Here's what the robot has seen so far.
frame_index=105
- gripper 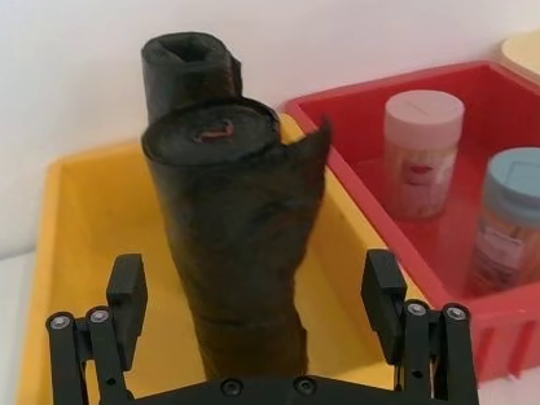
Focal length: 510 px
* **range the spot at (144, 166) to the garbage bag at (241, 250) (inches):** 8.5
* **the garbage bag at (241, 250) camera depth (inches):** 7.1
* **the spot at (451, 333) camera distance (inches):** 5.7
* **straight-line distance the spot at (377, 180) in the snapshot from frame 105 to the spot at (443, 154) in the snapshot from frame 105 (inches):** 3.4
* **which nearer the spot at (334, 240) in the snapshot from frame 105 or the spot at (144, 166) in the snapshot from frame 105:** spot at (334, 240) in the snapshot from frame 105
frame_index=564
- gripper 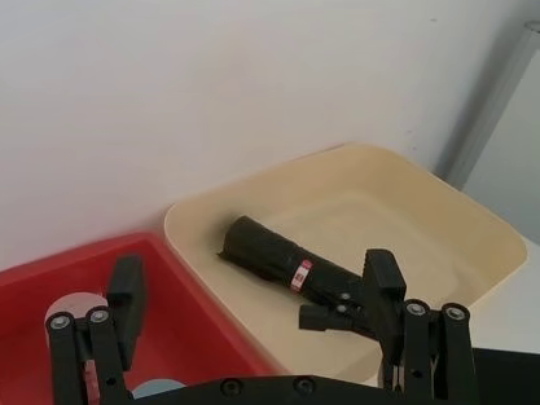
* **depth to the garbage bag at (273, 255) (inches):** 21.2
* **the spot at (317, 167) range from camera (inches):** 25.6
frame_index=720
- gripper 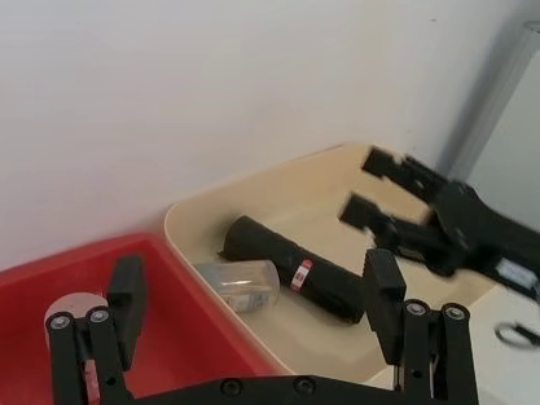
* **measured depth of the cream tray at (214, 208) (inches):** 21.7
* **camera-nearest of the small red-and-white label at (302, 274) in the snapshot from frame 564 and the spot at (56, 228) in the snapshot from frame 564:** spot at (56, 228) in the snapshot from frame 564
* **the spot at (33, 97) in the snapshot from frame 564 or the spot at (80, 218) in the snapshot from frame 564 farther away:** spot at (80, 218) in the snapshot from frame 564
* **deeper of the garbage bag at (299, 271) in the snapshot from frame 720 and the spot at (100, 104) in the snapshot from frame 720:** garbage bag at (299, 271) in the snapshot from frame 720
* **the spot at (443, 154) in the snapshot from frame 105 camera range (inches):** 13.9
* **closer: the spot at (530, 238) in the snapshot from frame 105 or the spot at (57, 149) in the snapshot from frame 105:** spot at (530, 238) in the snapshot from frame 105
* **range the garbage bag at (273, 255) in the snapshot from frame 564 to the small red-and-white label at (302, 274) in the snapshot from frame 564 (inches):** 1.4
